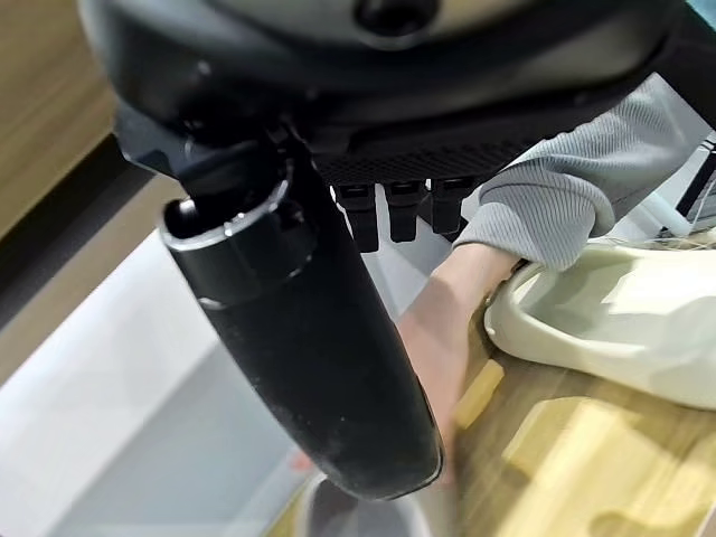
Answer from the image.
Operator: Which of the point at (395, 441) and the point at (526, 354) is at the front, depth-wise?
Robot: The point at (395, 441).
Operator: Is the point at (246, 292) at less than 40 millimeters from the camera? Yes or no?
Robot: No.
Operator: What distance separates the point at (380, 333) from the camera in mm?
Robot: 76 millimeters.
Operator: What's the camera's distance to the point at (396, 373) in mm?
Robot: 82 millimeters.
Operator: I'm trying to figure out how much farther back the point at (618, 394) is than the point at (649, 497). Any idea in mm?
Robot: 42 millimeters.
